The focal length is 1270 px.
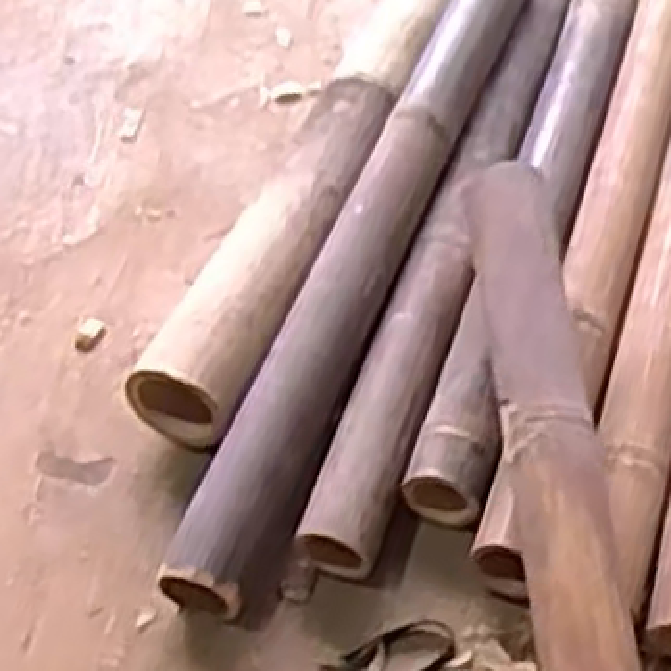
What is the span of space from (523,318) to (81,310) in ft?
1.173

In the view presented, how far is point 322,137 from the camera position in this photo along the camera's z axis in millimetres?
991

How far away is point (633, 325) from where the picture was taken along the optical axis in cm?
89.4

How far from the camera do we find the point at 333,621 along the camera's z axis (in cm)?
79.6

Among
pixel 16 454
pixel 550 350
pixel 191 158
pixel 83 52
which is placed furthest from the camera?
pixel 83 52

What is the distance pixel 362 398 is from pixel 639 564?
217 mm

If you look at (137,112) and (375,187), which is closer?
(375,187)

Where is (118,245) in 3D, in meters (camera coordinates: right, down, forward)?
(-0.170, -0.070, 1.032)

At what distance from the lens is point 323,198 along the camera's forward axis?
953 millimetres

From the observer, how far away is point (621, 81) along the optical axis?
106.5cm

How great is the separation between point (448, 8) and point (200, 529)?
51.6cm

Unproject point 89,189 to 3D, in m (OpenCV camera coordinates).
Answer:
(-0.199, -0.117, 1.074)

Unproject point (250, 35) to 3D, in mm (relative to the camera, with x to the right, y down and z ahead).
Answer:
(-75, -271, 1200)

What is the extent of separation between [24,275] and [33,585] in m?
0.279

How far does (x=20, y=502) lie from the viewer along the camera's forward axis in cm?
87.0

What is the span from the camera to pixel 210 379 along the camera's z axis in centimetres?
84.9

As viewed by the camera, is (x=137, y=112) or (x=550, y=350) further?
(x=137, y=112)

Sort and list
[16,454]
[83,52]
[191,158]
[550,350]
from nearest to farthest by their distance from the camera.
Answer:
[550,350] < [16,454] < [191,158] < [83,52]

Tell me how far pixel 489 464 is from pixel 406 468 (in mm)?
54

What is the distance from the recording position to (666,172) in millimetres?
991

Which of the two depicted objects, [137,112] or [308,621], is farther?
[137,112]

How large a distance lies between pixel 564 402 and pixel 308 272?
0.742 ft

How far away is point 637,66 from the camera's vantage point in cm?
107.9
